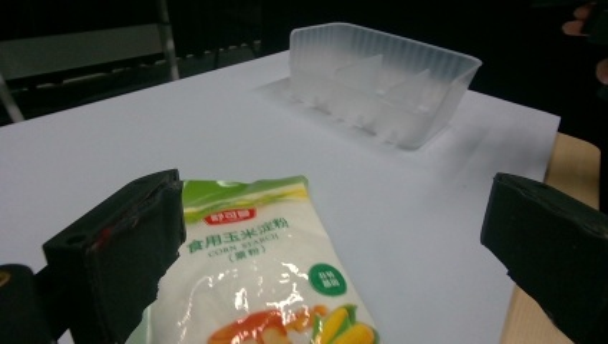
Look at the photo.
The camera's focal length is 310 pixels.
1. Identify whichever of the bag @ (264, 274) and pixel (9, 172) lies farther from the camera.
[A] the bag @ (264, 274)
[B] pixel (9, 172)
B
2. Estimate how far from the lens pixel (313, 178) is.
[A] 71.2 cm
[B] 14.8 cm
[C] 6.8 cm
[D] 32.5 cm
D
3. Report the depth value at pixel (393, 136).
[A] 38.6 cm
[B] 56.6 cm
A
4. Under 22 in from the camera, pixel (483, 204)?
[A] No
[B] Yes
B
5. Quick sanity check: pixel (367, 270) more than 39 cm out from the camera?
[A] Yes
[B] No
B
